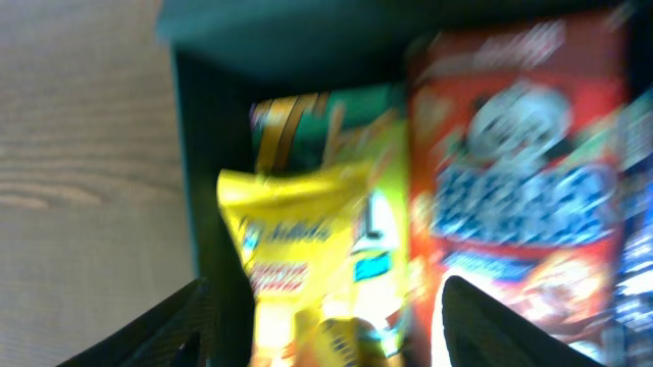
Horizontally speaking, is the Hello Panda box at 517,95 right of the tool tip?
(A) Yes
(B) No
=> A
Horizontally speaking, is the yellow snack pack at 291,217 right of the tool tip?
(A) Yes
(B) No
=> B
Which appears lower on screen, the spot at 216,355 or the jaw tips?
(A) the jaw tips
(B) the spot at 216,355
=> B
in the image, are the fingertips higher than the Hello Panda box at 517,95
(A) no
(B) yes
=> A
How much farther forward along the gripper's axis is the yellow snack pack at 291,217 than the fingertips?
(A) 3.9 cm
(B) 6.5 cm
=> A
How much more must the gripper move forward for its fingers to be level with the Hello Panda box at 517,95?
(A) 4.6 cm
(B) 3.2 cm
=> A
